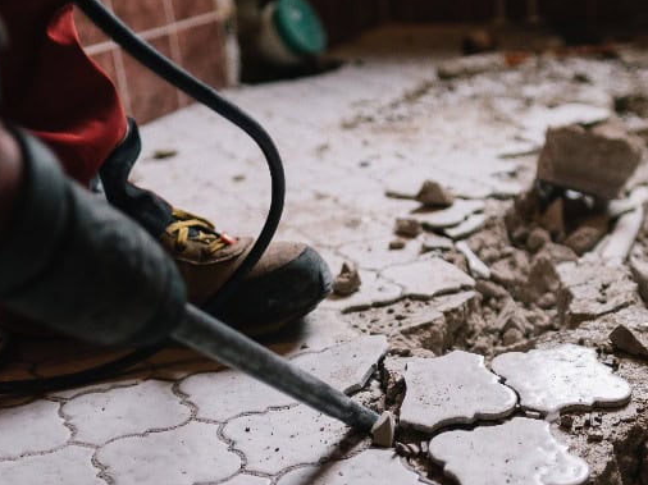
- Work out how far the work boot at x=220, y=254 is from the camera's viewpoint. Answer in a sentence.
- The camera is separated from the work boot at x=220, y=254 by 1.20 m.
